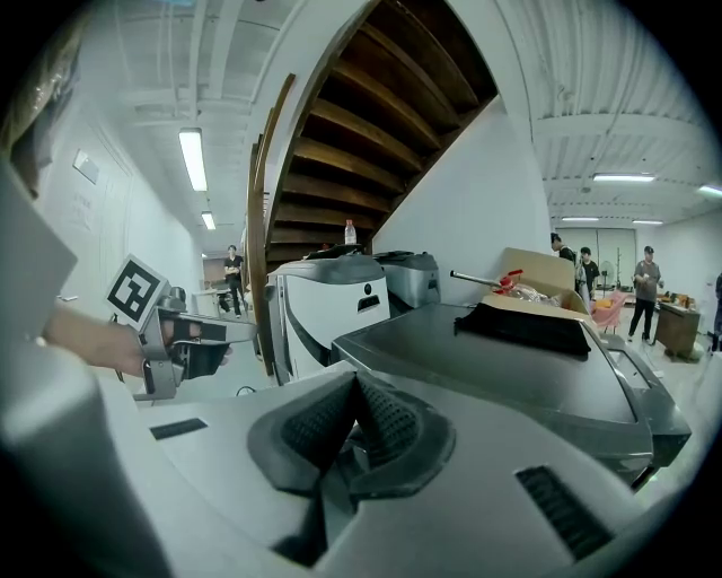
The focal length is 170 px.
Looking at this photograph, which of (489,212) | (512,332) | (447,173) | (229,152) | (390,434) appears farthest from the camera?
(229,152)

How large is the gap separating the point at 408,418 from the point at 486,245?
1.595m

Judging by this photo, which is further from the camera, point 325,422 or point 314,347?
point 314,347

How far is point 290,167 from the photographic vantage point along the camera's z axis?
1.029 m

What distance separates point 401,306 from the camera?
4.084 feet

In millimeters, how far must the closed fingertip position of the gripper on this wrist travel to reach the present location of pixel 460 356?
287

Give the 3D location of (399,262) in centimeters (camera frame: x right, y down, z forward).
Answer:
(28.7, -17.9, 123.1)

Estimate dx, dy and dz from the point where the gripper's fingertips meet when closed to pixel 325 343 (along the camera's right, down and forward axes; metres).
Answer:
(-0.142, 0.186, 0.581)

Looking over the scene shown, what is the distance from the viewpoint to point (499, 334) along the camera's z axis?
13.25 inches

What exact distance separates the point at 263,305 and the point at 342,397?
1.632 metres

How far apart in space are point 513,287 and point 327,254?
37.29 inches

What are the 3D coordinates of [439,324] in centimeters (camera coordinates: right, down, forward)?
(23.1, 11.1, 47.0)

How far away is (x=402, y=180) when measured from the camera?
1547 millimetres

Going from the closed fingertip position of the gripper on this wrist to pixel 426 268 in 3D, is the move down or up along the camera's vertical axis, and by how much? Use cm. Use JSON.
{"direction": "up", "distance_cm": 19.2}

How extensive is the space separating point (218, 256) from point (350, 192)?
444.3cm

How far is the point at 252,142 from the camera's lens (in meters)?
1.346

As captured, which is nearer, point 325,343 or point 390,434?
point 390,434

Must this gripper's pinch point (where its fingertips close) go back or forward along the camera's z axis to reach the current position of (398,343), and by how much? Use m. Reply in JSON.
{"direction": "forward", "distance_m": 0.270}

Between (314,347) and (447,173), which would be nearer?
(314,347)

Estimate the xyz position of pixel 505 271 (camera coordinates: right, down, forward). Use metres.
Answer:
(1.106, -0.116, 1.071)

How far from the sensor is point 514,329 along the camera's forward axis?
342 mm

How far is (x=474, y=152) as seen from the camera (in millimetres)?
1073

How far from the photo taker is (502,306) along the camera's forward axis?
1.797ft

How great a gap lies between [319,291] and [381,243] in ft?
4.825

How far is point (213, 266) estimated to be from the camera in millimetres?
3728

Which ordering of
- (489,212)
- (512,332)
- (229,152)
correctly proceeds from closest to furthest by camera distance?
(512,332) → (489,212) → (229,152)

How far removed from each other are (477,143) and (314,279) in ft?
5.636
